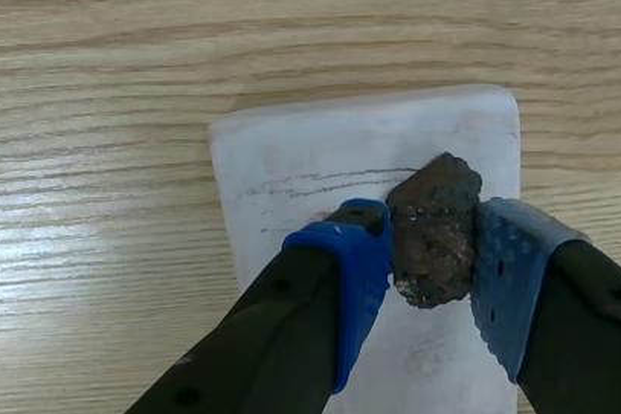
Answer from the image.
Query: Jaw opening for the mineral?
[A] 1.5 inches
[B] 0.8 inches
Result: [B] 0.8 inches
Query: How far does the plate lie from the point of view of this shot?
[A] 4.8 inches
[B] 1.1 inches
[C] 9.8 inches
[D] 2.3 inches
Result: [A] 4.8 inches
